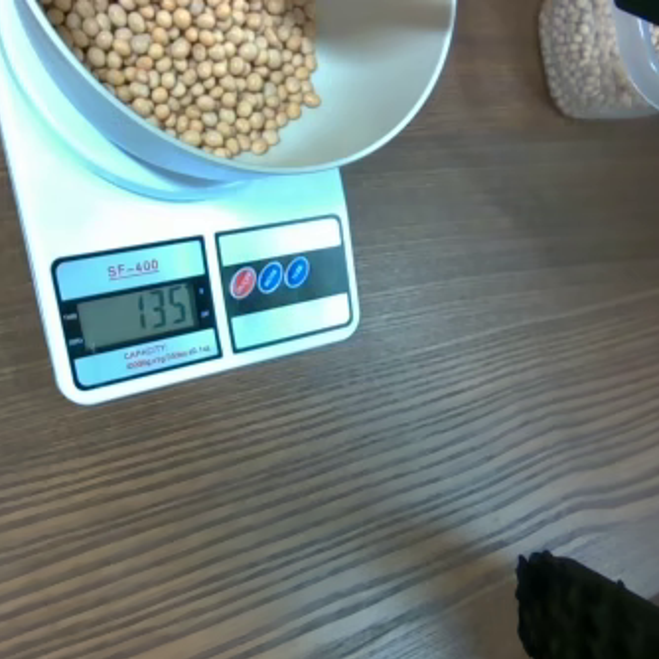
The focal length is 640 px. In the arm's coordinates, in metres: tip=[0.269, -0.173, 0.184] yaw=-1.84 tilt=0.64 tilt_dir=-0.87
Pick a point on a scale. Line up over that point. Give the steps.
Scale: pixel (194, 269)
Going straight down, the gripper lands at: (59, 455)
Error right in the picture ~ 0.052 m
Error up in the picture ~ 0.082 m
Picture right, in the arm's axes = (cos(yaw), sin(yaw)) = (cos(-1.84), sin(-1.84)) = (-0.266, -0.964)
Picture up, in the arm's axes = (-sin(yaw), cos(yaw)) = (0.964, -0.266)
Move = error right * picture right + error up * picture up = 0.052 * (-0.266, -0.964) + 0.082 * (0.964, -0.266) = (0.065, -0.072) m
New position = tip + move = (0.269, -0.173) + (0.065, -0.072) = (0.334, -0.245) m
Length of the move = sqrt(0.065**2 + (-0.072)**2) = 0.097 m
Lined up already (within 0.02 m)? 0.097 >= 0.02, so no
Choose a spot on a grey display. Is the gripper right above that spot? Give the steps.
Grey display: pixel (133, 316)
Going straight down, the gripper lands at: (59, 455)
Error right in the picture ~ 0.026 m
Error up in the picture ~ 0.060 m
Picture right, in the arm's axes = (cos(yaw), sin(yaw)) = (cos(-1.84), sin(-1.84)) = (-0.266, -0.964)
Picture up, in the arm's axes = (-sin(yaw), cos(yaw)) = (0.964, -0.266)
Move = error right * picture right + error up * picture up = 0.026 * (-0.266, -0.964) + 0.060 * (0.964, -0.266) = (0.051, -0.041) m
New position = tip + move = (0.269, -0.173) + (0.051, -0.041) = (0.320, -0.214) m
Length of the move = sqrt(0.051**2 + (-0.041)**2) = 0.065 m
Lined up (within 0.02 m)? 0.065 >= 0.02, so no
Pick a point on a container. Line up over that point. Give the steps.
Container: pixel (612, 81)
Going straight down, the gripper lands at: (59, 455)
Error right in the picture ~ 0.292 m
Error up in the picture ~ 0.205 m
Picture right, in the arm's axes = (cos(yaw), sin(yaw)) = (cos(-1.84), sin(-1.84)) = (-0.266, -0.964)
Picture up, in the arm's axes = (-sin(yaw), cos(yaw)) = (0.964, -0.266)
Move = error right * picture right + error up * picture up = 0.292 * (-0.266, -0.964) + 0.205 * (0.964, -0.266) = (0.120, -0.336) m
New position = tip + move = (0.269, -0.173) + (0.120, -0.336) = (0.389, -0.509) m
Length of the move = sqrt(0.120**2 + (-0.336)**2) = 0.357 m
Lined up already (within 0.02 m)? 0.357 >= 0.02, so no
